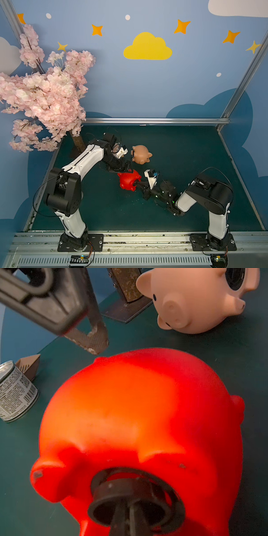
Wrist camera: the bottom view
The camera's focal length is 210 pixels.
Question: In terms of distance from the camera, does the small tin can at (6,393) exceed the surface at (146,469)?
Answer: yes

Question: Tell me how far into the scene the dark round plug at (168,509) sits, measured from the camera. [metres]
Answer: approx. 0.09 metres

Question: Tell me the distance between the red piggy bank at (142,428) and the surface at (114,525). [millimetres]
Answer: approx. 36 millimetres

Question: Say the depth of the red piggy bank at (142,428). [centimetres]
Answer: approx. 8 centimetres

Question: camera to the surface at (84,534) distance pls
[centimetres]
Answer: approx. 11 centimetres

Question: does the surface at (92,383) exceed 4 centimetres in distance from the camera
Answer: yes

